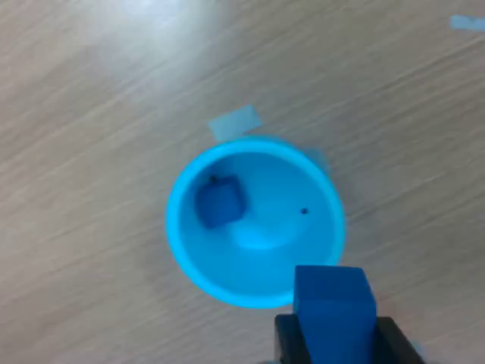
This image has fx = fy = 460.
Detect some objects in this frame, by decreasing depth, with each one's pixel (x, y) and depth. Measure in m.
blue bowl: [293, 215], 0.325 m
blue tape piece: [233, 125], 0.317 m
blue tape piece: [461, 22], 0.288 m

